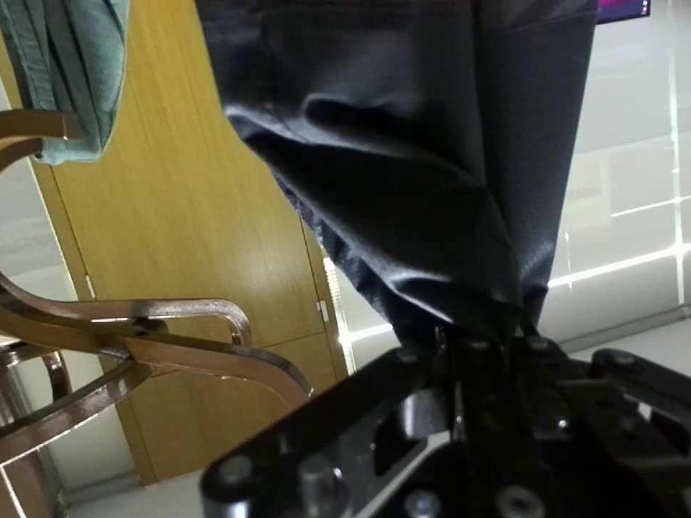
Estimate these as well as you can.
Camera distance of point [686, 50]? I need it in feet. A rough figure will do. Write numbers in words.

Eight feet

Any idea how far point [630, 245] is from point [658, 200]? I need it in feet. A rough figure will do. Write numbers in words.

One foot

how far away is point [323, 356] from the camera in this shot
I need it in feet. A rough figure will do. Write numbers in words.

Eight feet

distance from camera to point [658, 200]? I need it in feet. A rough figure will do. Write numbers in words.

Nine feet

What is the depth value of point [593, 224]? I need it in feet. A rough figure will do. Write numbers in words.

Nine feet

